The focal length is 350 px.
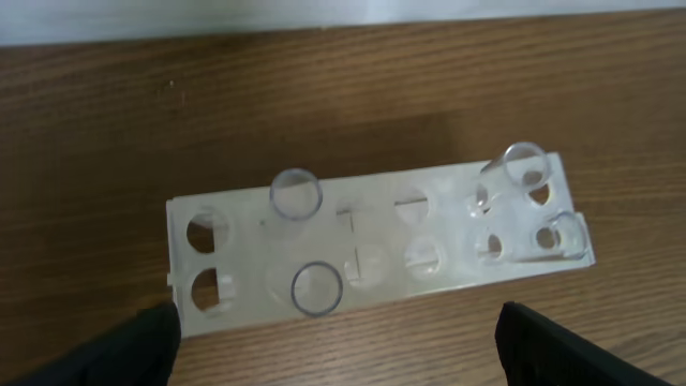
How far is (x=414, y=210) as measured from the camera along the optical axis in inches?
6.07

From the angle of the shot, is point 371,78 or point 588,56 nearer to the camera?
point 371,78

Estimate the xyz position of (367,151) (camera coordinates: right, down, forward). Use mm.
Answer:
(23, -30, 251)

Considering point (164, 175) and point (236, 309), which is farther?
point (164, 175)

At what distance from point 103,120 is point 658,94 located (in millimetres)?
440

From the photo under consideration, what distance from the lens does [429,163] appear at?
0.256 metres

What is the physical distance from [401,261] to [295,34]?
19.7 centimetres

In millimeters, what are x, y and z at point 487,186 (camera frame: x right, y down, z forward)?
(69, -4, 158)

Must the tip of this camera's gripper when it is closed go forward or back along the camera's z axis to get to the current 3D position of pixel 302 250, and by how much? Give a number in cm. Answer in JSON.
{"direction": "forward", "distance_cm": 5.1}

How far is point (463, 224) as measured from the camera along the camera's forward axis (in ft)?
0.511

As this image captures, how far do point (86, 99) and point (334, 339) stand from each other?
0.234m

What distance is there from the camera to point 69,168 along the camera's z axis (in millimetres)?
226

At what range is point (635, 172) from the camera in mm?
276

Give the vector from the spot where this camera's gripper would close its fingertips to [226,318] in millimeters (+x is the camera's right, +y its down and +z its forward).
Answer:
(-43, 14, 40)

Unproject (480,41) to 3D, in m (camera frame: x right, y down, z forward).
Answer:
(0.120, -0.126, 0.284)

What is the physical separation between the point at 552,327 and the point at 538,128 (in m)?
0.241

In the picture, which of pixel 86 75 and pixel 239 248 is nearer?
pixel 239 248

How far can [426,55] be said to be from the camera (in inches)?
10.85

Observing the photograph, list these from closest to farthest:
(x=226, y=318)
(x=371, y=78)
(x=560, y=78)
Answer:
(x=226, y=318) → (x=371, y=78) → (x=560, y=78)

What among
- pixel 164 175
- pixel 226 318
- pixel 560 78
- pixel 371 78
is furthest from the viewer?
pixel 560 78

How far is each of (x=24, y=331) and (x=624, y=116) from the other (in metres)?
0.456

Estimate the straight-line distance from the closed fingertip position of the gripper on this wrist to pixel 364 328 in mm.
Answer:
143

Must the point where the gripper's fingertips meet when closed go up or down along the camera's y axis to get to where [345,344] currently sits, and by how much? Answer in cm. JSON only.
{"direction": "down", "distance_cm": 6.2}

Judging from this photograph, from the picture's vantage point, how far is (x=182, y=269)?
0.138 m

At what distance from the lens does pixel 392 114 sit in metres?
0.260

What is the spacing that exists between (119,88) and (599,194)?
0.365m

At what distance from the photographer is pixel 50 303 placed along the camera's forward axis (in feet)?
0.683
